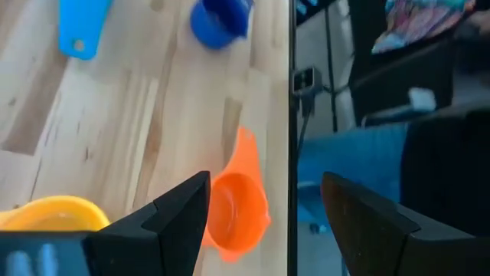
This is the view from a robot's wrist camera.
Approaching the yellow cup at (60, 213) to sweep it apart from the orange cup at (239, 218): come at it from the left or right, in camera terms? Right
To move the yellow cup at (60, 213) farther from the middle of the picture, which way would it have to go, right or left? Left
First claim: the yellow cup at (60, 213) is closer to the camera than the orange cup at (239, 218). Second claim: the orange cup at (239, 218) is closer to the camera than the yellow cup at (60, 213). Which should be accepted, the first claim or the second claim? The first claim
